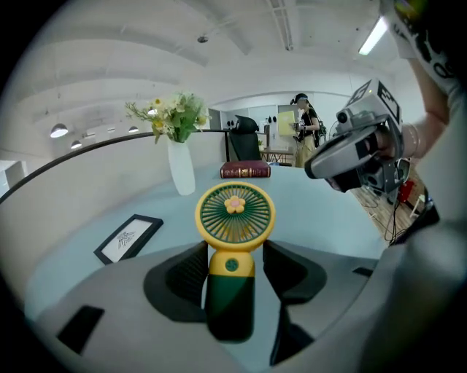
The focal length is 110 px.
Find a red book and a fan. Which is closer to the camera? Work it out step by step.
Red book: at (238, 169), depth ≈ 47.8 cm
Fan: at (236, 213), depth ≈ 9.6 cm
Comparison: 9.6 < 47.8
Closer to the camera: fan
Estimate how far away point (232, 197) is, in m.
0.103
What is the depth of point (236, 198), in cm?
10.2
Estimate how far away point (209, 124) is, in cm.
397.2
